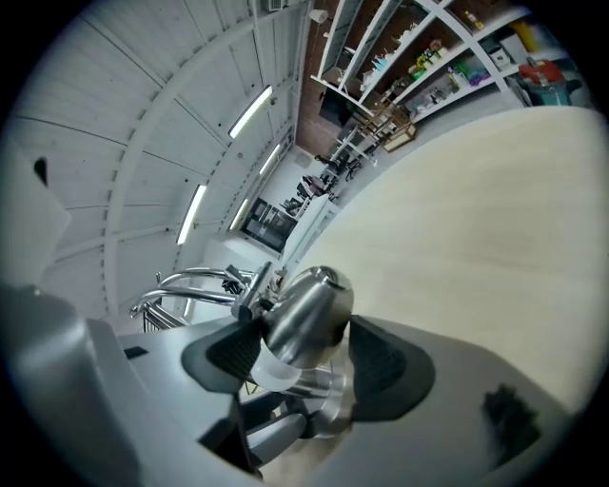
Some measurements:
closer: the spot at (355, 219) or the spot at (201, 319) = spot at (355, 219)
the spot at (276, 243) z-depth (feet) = 16.2
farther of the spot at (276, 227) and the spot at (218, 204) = spot at (276, 227)
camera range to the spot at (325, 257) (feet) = 1.4
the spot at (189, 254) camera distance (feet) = 11.0
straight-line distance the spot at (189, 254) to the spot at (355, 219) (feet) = 15.0
